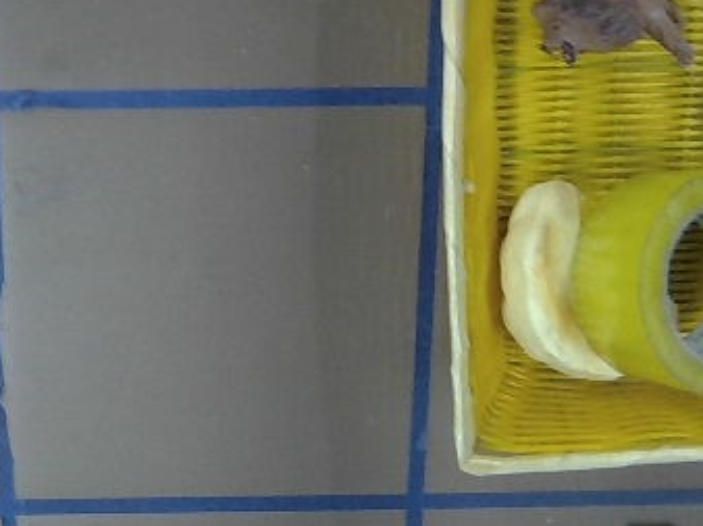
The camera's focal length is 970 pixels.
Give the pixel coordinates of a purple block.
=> not in view
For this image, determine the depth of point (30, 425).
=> around 53.9 cm
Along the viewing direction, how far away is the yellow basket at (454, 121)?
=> around 44.5 cm
